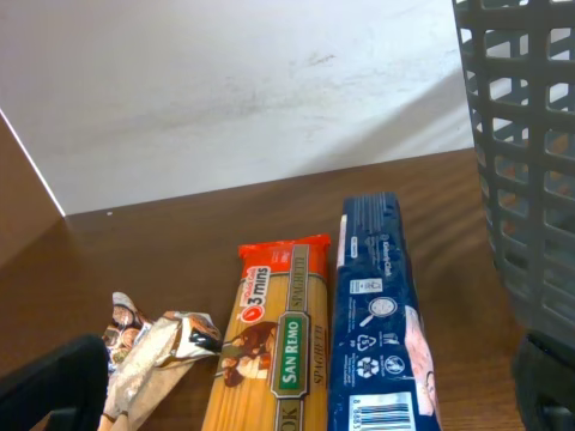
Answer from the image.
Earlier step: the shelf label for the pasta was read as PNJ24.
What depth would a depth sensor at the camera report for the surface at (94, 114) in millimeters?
645mm
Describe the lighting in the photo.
The scene is brightly lit, with a soft shadow falling across the pale wall behind the table.
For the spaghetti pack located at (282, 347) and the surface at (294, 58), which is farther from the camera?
the surface at (294, 58)
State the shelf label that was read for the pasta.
PNJ24
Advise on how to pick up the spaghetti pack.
Grip it gently across its narrow width near the middle so the dry pasta doesn't snap.
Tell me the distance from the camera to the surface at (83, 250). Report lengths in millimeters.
604mm
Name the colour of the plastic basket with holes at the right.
Grey
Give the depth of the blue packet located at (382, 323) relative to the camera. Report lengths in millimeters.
226mm
